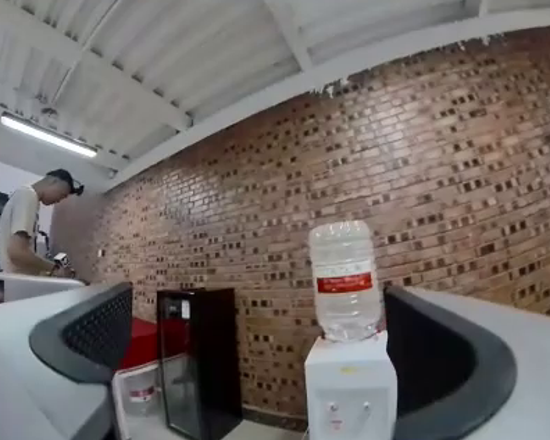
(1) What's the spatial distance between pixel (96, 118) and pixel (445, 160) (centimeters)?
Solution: Around 339 cm, point to point.
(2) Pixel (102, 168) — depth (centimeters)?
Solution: Approximately 269 cm.
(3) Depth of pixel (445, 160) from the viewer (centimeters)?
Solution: Looks like 102 cm.
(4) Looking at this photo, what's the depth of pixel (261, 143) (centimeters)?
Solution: About 159 cm from the camera.
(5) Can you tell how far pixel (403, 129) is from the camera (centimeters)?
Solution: 114 cm or so.
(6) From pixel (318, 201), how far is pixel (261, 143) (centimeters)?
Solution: The distance is about 68 cm.
